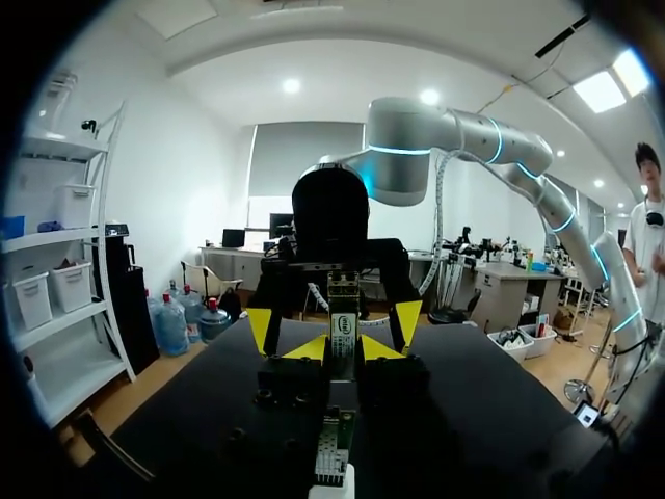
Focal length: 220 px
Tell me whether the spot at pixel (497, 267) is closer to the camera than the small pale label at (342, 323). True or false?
False
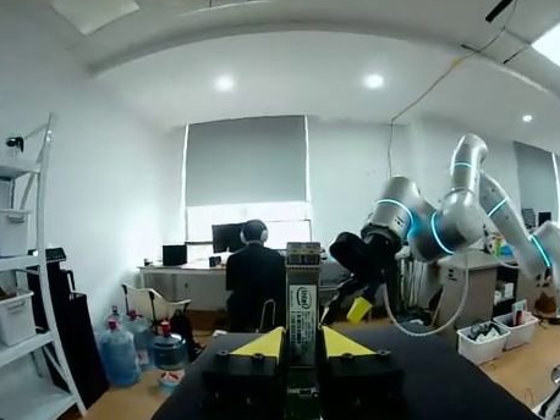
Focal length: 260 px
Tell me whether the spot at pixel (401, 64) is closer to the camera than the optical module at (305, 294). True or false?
False
